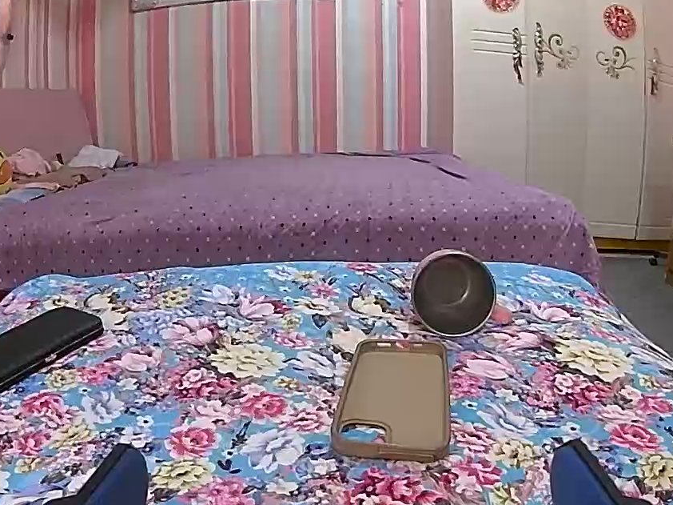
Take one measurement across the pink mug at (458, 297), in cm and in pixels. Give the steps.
Actual size ≈ 8.1 cm
Endpoints: (413, 276), (491, 312)
Size in the image = √((491 - 413)² + (312 - 276)²) = 86 px
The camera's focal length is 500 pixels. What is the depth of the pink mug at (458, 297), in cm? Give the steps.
Depth = focal length · actual size / size in the image = 500 · 8.1 / 86 = 47.1 cm
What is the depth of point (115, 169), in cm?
247.0
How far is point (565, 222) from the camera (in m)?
1.131
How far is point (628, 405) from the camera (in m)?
0.328
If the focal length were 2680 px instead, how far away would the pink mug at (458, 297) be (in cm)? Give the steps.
Depth = focal length · actual size / size in the image = 2680 · 8.1 / 86 = 252.4 cm
